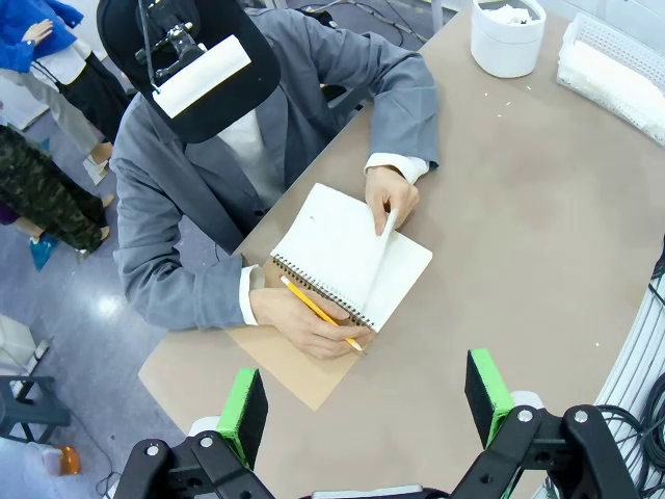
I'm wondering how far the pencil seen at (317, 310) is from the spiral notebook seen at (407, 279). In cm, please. 13.8 cm
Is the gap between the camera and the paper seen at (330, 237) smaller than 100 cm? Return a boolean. true
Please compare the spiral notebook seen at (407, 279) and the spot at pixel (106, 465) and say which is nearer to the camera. the spiral notebook seen at (407, 279)
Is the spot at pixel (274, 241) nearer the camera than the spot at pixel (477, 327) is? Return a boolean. false
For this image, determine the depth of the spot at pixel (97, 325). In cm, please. 165.8 cm
